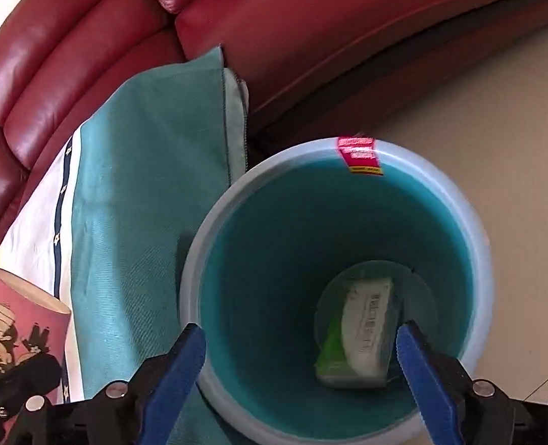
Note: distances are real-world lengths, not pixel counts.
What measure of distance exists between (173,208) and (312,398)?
0.233 m

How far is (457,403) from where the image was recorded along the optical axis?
0.059 metres

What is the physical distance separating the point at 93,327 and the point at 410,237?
303 millimetres

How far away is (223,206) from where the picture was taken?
0.259 meters

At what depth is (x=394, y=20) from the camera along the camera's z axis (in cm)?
39.2

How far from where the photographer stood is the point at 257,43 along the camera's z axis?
1.328ft

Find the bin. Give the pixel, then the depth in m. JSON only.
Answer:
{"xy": [478, 245], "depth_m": 0.155}

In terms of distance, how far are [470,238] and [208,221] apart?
20.0 cm

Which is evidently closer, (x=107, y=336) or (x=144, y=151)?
(x=107, y=336)

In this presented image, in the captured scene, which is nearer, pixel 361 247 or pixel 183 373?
pixel 183 373

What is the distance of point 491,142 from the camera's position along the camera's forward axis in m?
0.568

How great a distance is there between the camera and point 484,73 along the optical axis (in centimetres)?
63.4

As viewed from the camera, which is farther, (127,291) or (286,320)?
(286,320)

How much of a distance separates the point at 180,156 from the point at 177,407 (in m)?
0.354

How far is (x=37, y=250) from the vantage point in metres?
0.337

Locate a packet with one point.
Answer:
(356, 341)

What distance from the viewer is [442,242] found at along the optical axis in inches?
8.85

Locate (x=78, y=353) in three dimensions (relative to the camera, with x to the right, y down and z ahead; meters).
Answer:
(-0.171, 0.106, 0.209)

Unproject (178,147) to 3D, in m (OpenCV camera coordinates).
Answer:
(-0.130, -0.103, 0.401)
